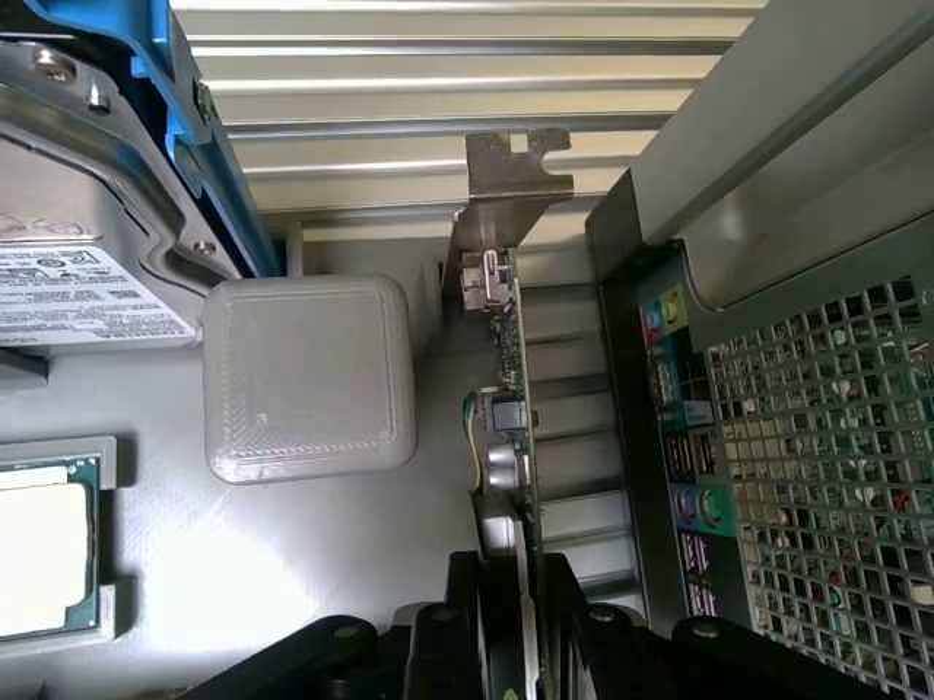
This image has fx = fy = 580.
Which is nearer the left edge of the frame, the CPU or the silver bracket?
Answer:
the CPU
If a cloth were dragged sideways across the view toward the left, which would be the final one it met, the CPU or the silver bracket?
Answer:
the CPU
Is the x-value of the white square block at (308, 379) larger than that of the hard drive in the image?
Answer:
yes
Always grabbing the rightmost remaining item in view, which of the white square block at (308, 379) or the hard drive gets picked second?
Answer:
the hard drive
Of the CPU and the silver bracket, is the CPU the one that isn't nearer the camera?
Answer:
yes
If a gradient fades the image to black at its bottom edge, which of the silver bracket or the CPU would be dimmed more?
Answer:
the CPU
